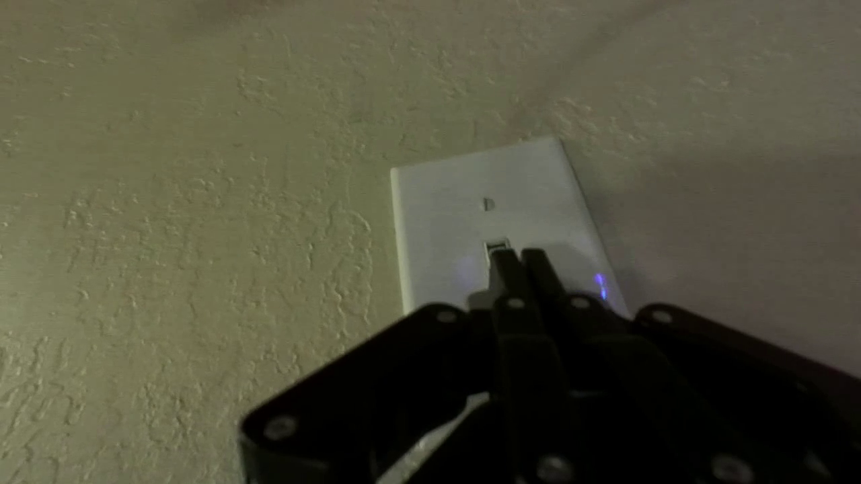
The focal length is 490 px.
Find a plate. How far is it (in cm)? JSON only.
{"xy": [444, 216], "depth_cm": 21.3}
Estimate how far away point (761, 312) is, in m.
0.171
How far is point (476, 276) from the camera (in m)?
0.192
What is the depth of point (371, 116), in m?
0.260
